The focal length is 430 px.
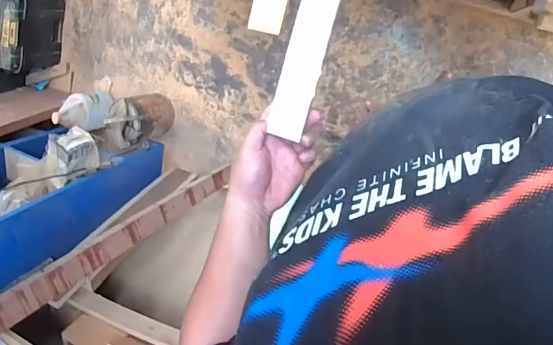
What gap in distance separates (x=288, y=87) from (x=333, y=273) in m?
0.292

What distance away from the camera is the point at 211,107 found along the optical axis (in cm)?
152.5

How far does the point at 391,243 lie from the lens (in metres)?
0.254

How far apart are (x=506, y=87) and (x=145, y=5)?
150.7 centimetres

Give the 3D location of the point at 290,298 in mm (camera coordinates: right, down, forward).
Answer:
(6, 79, 260)

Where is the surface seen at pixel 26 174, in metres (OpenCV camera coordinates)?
(-0.706, 0.032, 1.041)

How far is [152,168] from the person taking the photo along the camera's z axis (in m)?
1.533

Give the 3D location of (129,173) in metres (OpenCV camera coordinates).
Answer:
(-0.501, 0.016, 1.391)

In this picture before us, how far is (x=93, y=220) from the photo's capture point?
1221 mm

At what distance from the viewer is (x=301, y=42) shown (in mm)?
475

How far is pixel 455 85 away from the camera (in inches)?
13.20

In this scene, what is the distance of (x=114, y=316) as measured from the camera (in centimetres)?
95.8

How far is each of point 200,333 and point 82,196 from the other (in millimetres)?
896

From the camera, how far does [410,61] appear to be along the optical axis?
1295mm

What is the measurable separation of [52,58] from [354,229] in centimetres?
188.7

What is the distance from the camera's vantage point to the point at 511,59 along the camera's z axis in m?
1.187
